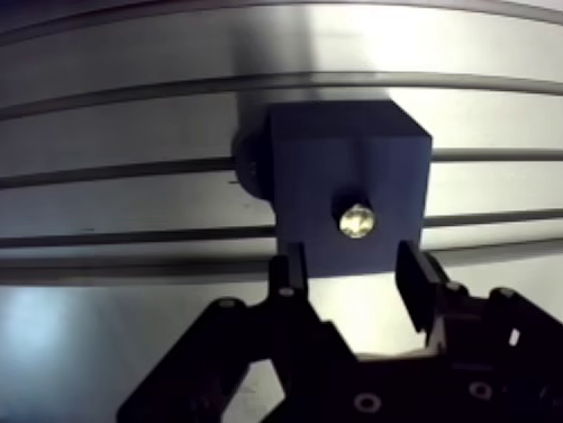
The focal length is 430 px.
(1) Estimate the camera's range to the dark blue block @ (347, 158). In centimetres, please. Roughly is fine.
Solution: 19
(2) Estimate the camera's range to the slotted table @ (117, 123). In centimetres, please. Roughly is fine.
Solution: 25
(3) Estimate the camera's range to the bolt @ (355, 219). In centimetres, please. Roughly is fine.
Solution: 20
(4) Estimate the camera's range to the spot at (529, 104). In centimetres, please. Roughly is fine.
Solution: 25
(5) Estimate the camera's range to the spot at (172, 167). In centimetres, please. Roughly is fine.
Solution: 27
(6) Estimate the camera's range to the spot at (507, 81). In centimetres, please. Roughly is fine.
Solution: 25
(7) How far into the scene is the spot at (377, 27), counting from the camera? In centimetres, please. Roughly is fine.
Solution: 23
